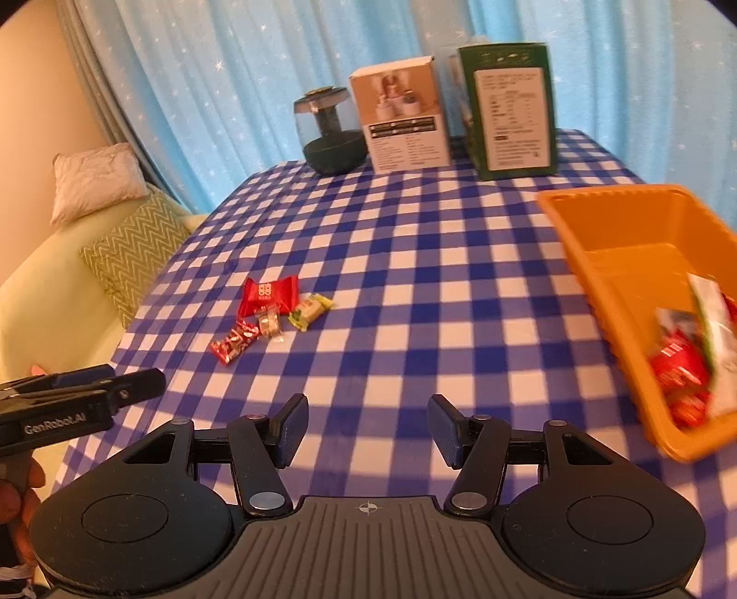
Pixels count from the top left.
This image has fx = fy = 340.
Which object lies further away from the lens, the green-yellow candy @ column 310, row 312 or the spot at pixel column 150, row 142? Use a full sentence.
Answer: Between the green-yellow candy @ column 310, row 312 and the spot at pixel column 150, row 142, the greater distance from the camera belongs to the spot at pixel column 150, row 142.
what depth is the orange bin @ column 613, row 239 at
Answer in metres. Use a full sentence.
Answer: The orange bin @ column 613, row 239 appears at a camera distance of 0.289 metres.
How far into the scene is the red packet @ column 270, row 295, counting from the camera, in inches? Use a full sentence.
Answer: The camera sees the red packet @ column 270, row 295 at a depth of 13.8 inches.
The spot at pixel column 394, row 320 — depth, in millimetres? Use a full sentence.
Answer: In this image, the depth of the spot at pixel column 394, row 320 is roughly 311 millimetres.
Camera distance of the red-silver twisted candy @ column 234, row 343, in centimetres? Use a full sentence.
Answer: Looking through the camera, the red-silver twisted candy @ column 234, row 343 is about 33.0 centimetres away.
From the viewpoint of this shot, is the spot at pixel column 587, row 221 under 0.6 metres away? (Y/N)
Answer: Y.
